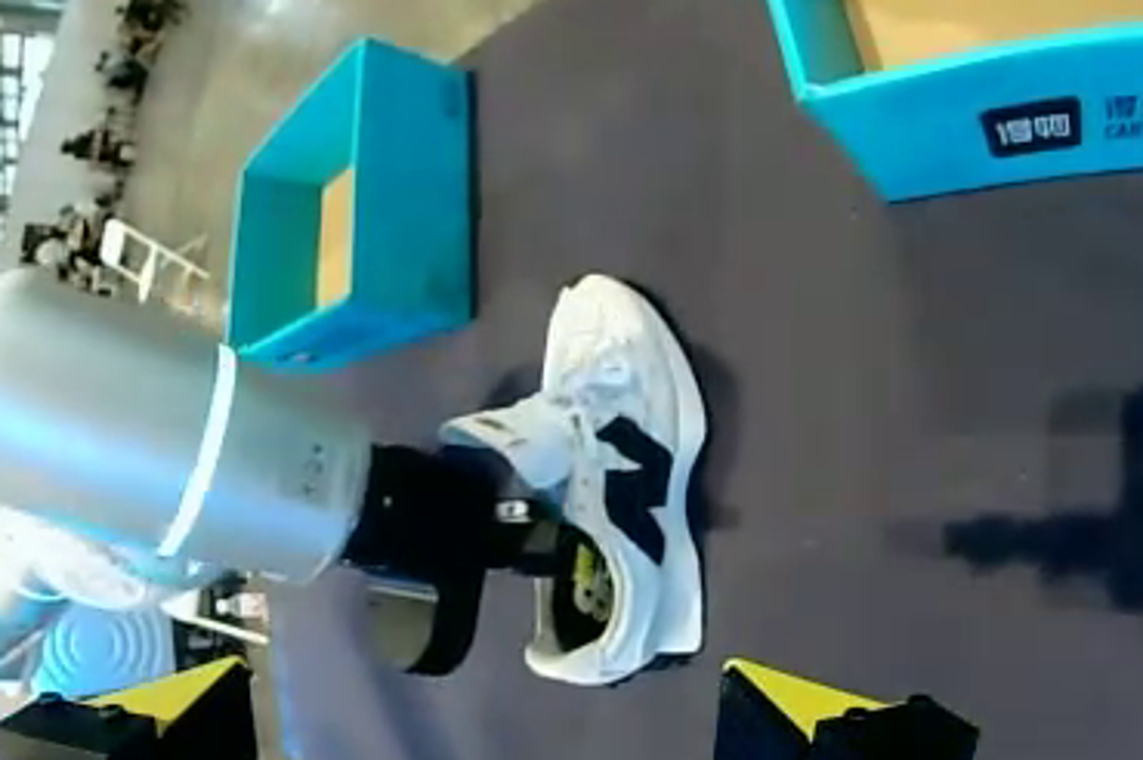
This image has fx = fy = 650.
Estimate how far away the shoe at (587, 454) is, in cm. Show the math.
Physical size ≈ 22.5 cm
Edge pixels: (547, 347), (661, 654)
Size in pixels = √((661 - 547)² + (654 - 347)²) = 327 px
Distance = focal length × physical size / size in pixels = 650 × 22.5 / 327 = 44.7 cm
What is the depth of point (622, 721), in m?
0.48
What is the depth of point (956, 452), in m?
0.30
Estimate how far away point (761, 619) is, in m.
0.40
